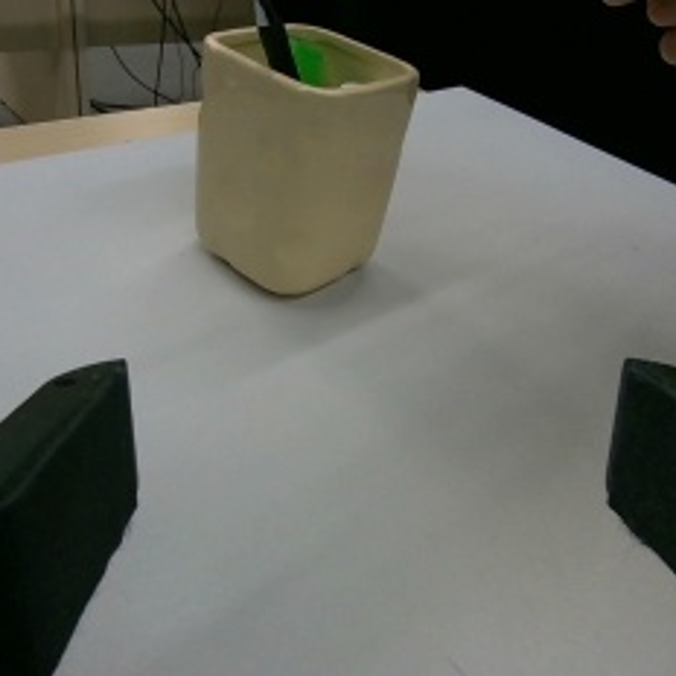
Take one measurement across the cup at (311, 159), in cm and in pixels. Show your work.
Physical size ≈ 9.8 cm
Edges: (200, 154), (398, 164)
Size in pixels = √((398 − 200)² + (164 − 154)²) = 198 px
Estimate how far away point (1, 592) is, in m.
0.066
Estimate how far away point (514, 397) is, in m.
0.302
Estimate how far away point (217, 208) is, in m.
0.321
